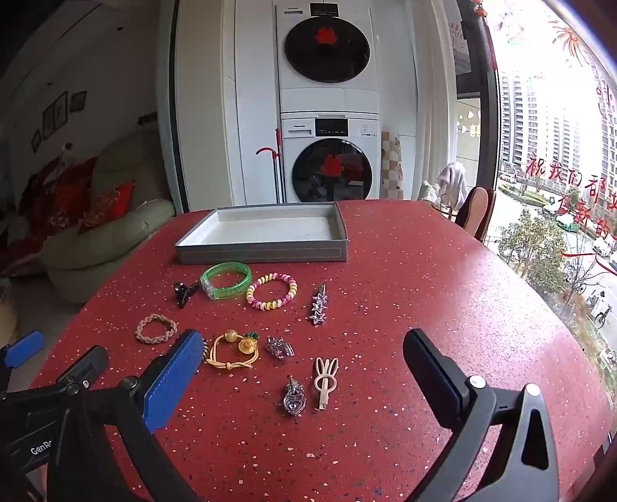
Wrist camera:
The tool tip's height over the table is 9 centimetres.
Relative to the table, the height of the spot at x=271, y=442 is 0 centimetres.
